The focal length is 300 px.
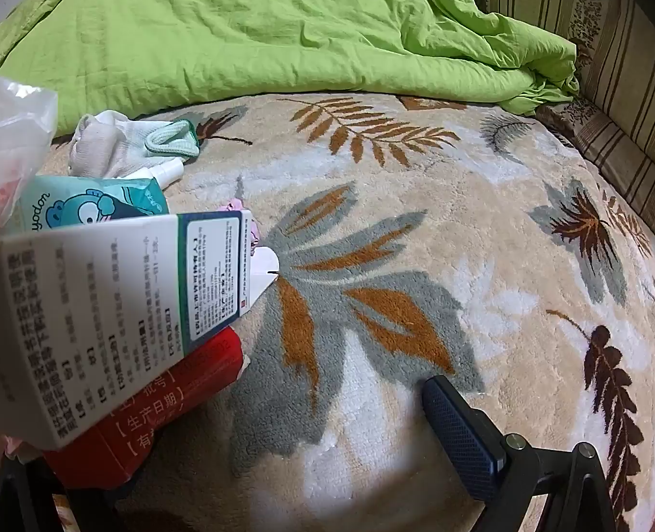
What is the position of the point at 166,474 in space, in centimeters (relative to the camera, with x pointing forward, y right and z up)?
(7.1, -5.4, -7.1)

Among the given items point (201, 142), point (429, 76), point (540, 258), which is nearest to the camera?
point (540, 258)

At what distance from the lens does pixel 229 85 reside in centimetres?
26.3

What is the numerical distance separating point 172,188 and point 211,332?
134 mm

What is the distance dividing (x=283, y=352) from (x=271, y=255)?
0.045 meters

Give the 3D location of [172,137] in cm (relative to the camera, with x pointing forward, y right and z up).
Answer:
(18.0, -10.9, 9.7)

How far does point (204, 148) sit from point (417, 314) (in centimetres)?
19.1

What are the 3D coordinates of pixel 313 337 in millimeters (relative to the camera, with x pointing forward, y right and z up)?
(113, -5, -28)

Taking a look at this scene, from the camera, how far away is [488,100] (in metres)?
0.363

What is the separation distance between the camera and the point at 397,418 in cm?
9.4

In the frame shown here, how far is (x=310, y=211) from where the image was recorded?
6.33 inches

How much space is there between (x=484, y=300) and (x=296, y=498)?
0.395 ft

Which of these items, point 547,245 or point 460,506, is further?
point 547,245

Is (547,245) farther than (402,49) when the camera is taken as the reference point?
No

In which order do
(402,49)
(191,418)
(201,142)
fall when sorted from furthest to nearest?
(402,49) → (201,142) → (191,418)

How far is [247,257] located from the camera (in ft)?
0.281

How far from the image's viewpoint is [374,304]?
4.96 inches

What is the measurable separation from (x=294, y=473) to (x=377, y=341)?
0.060m

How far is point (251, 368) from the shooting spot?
4.04 inches

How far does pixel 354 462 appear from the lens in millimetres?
82

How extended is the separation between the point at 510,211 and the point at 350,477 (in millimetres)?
198

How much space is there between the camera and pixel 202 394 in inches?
2.96

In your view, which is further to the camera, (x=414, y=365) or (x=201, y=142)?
(x=201, y=142)
